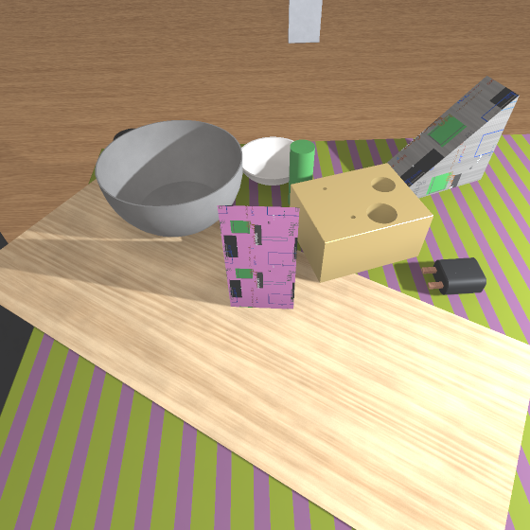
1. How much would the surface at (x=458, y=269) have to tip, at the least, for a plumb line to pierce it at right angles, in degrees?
0 degrees
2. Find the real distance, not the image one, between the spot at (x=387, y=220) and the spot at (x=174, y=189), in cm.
29 centimeters
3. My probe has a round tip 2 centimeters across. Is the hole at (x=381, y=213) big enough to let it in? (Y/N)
Y
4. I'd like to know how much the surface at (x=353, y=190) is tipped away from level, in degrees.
0 degrees
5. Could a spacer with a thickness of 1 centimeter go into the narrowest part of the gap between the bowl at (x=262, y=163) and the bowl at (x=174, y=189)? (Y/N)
Y
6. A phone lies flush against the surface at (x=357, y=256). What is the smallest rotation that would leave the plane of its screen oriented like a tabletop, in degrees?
90 degrees
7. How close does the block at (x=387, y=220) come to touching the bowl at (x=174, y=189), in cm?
6 centimeters
